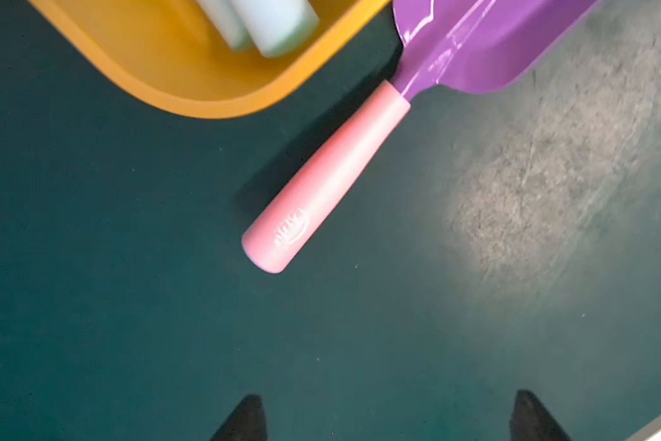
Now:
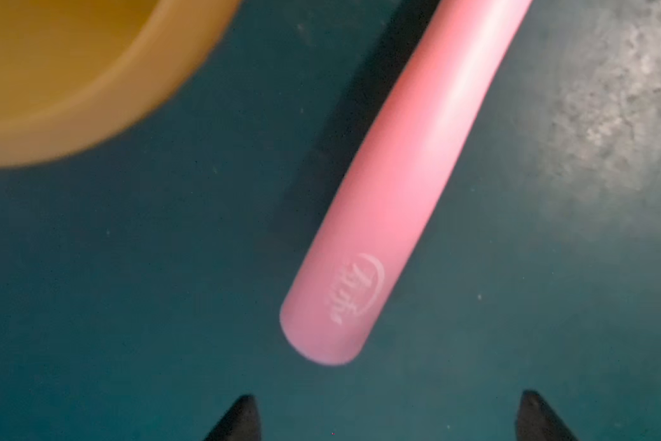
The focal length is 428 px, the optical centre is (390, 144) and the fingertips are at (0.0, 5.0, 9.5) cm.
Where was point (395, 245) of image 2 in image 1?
[317, 210]
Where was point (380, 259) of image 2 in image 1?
[308, 215]
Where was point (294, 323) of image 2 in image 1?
[250, 243]
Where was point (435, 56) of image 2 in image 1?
[358, 124]
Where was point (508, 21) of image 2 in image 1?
[393, 119]
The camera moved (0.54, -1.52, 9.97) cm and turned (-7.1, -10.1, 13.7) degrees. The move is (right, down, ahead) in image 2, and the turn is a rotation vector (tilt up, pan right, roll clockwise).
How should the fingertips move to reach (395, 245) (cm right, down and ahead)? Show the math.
Same point in image 1: (317, 210)
Lens distortion: small
Corrected for the turn = (317, 210) rotated by (7.1, 10.1, -13.7) degrees = (404, 162)
Disparity in y = 162 - 245 = -83 px
Pixels from centre = 162 - 144 = 18 px
Depth = (focal length * move down - pixels from centre * move ahead) / disparity = (428 * (-1.52) - 18 * 9.97) / (-83) = (-650.56 - 179.46) / (-83) = -830.02 / (-83) = 10.0 cm
Right of the camera ~ 0.1 cm
Down from the camera ~ 2.2 cm
Offset = (right, down, depth) - fingertips = (0.1, 2.2, 10.0) - (0.0, 5.0, 9.5) = (0.1, -2.8, 0.5) cm
Would the fingertips close on that exact spot? no
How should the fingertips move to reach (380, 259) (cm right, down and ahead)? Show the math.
Same point in image 1: (308, 215)
Lens distortion: small
Corrected for the turn = (308, 215) rotated by (7.1, 10.1, -13.7) degrees = (397, 169)
Disparity in y = 169 - 259 = -90 px
Pixels from centre = 169 - 144 = 25 px
Depth = (focal length * move down - pixels from centre * move ahead) / disparity = (428 * (-1.52) - 25 * 9.97) / (-90) = (-650.56 - 249.25) / (-90) = -899.81 / (-90) = 10.0 cm
Right of the camera ~ -0.2 cm
Down from the camera ~ 2.5 cm
Offset = (right, down, depth) - fingertips = (-0.2, 2.5, 10.0) - (0.0, 5.0, 9.5) = (-0.2, -2.5, 0.5) cm
Would the fingertips close on that exact spot? no
